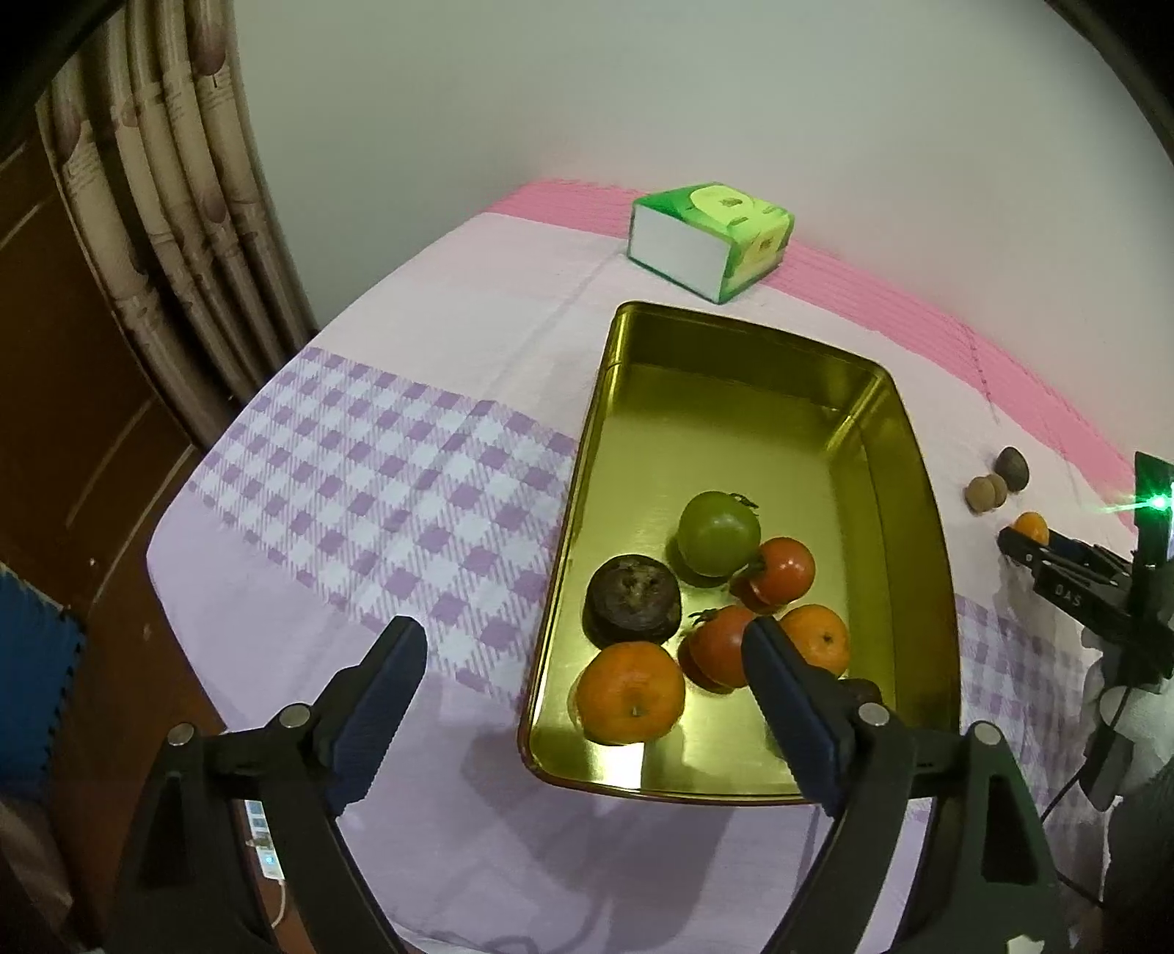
How wide is the green tomato, so I know how far to open the claw?
approx. 3.7 cm
How much distance separates the camera from the lilac checked cloth @ column 409, row 498?
approx. 21.7 cm
What's the depth to the shiny gold metal tray?
approx. 26.0 cm
Estimate how far from the lens the green tomato is.
approx. 18.3 cm
